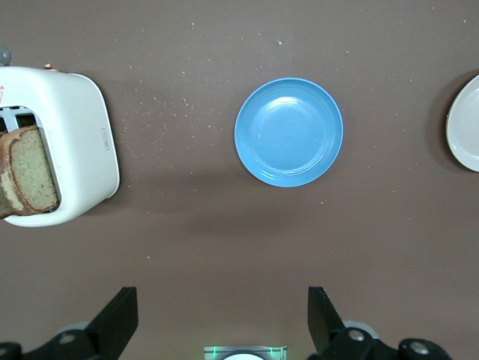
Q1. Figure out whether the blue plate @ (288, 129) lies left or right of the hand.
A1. Right

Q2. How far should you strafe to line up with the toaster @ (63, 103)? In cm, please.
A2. Left 23.9 centimetres

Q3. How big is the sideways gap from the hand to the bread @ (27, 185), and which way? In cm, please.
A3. Left 25.5 centimetres

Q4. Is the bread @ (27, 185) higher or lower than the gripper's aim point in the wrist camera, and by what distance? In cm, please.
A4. Up 4.2 centimetres

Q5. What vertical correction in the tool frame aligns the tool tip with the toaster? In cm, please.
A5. Up 15.2 centimetres

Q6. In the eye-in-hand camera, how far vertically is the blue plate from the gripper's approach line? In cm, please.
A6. Up 12.9 centimetres

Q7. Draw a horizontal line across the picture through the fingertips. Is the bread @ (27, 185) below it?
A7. No

